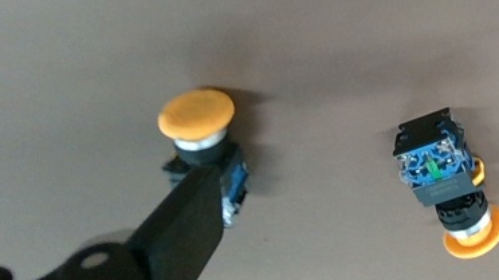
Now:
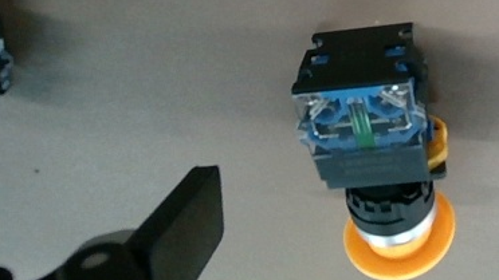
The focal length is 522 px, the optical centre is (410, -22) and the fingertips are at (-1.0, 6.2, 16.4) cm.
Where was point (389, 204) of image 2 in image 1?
[459, 210]
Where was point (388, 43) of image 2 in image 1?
[436, 120]
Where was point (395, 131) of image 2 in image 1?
[449, 166]
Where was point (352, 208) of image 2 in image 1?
[440, 217]
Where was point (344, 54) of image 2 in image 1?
[415, 131]
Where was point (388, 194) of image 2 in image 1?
[457, 204]
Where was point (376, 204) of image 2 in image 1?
[452, 211]
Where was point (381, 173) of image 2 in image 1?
[449, 191]
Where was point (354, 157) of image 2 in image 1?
[433, 185]
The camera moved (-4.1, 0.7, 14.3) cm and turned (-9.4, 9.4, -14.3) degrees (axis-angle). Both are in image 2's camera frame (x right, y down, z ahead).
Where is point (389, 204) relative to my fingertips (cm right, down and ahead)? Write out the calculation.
Same point in image 1: (459, 210)
Lens distortion: small
Corrected for the turn = (459, 210) rotated by (9.4, -9.4, 14.3) degrees = (328, 110)
Parallax in y = 110 - 204 = -94 px
Pixels from centre = 110 - (-22) = 132 px
Depth = (focal length * move down - pixels from centre * move ahead) / parallax = (522 * 0.7 - 132 * 14.3) / (-94) = (365.4 - 1887.6) / (-94) = -1522.2 / (-94) = 16.2 cm
Right of the camera = (x - centre x) * depth / focal length = (389 - 410) * 16.2 / 522 = -0.7 cm
Down from the camera = (y - centre y) * depth / focal length = (204 - (-22)) * 16.2 / 522 = 7.0 cm
From the fingertips = (right, down, depth) - fingertips = (-0.7, 7.0, 16.2) - (-1.0, 6.2, 16.4) = (0.3, 0.8, -0.2) cm
Is that point where the fingertips would close? yes
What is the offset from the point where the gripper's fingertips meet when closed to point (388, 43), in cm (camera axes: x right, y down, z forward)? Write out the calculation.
Same point in image 1: (436, 120)
Lens distortion: small
Corrected for the turn = (436, 120) rotated by (9.4, -9.4, 14.3) degrees = (327, 24)
Parallax in x = 327 - 388 = -61 px
Pixels from centre = 327 - 410 = -83 px
Depth = (focal length * move right - pixels from centre * move ahead) / parallax = (522 * (-4.1) - (-83) * 14.3) / (-61) = (-2140.2 - (-1186.9)) / (-61) = -953.3 / (-61) = 15.6 cm
Right of the camera = (x - centre x) * depth / focal length = (388 - 410) * 15.6 / 522 = -0.7 cm
Down from the camera = (y - centre y) * depth / focal length = (43 - (-22)) * 15.6 / 522 = 1.9 cm
From the fingertips = (right, down, depth) - fingertips = (-0.7, 1.9, 15.6) - (-1.0, 6.2, 16.4) = (0.3, -4.3, -0.8) cm
Is that point where the fingertips would close? no
